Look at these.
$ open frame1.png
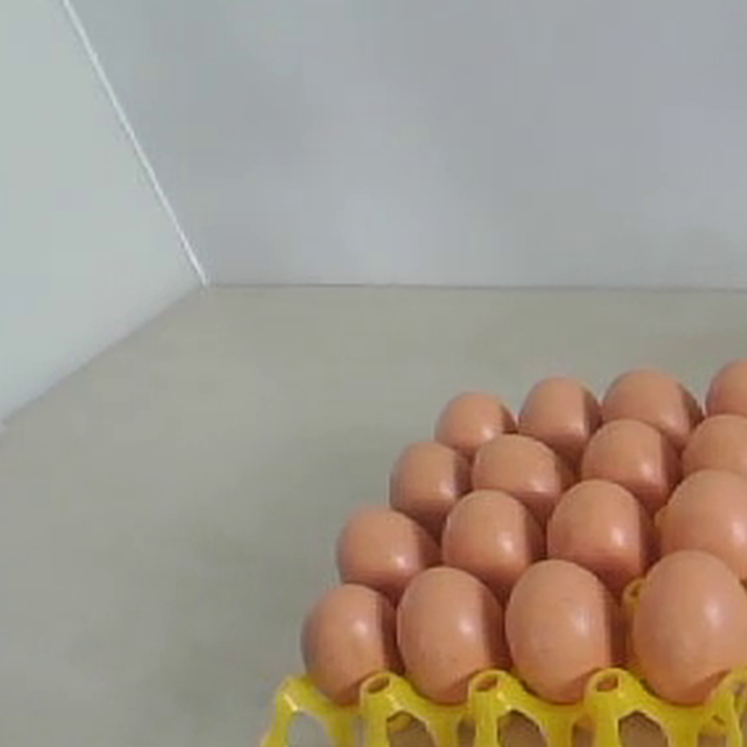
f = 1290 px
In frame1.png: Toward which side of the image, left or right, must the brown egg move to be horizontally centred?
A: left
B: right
A

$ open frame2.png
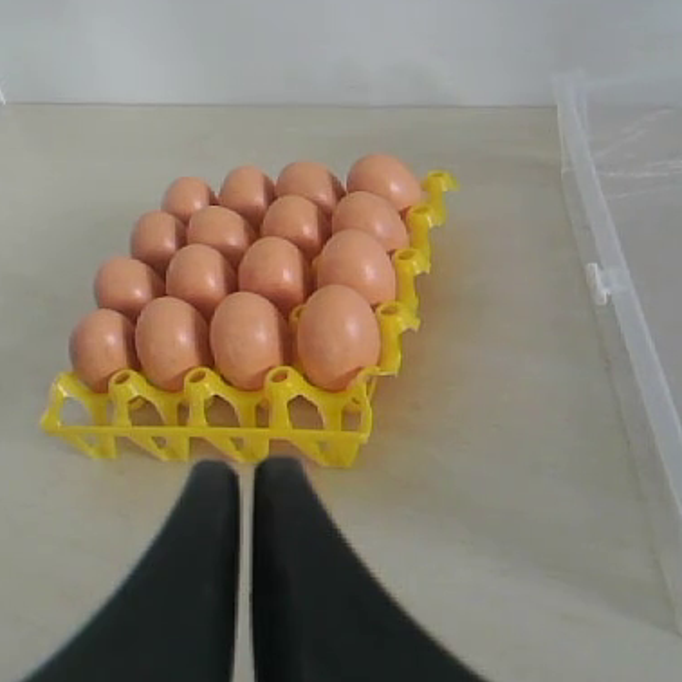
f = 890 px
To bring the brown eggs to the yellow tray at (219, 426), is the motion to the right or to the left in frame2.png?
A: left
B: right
A

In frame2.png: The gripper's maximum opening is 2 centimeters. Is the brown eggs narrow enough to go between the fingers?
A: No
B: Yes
A

